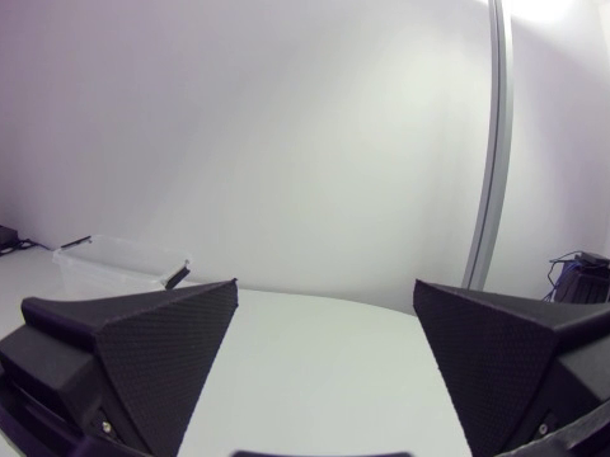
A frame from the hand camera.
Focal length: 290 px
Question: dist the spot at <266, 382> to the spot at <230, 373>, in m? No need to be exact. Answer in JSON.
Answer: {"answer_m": 0.07}

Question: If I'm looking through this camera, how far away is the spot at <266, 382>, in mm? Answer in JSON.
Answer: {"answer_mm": 476}

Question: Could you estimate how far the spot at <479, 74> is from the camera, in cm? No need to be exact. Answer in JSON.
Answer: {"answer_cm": 79}

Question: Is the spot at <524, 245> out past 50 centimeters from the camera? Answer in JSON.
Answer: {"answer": true}

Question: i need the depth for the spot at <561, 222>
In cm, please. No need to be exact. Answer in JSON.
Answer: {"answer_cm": 92}

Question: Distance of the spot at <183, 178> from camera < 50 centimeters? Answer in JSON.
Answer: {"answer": false}

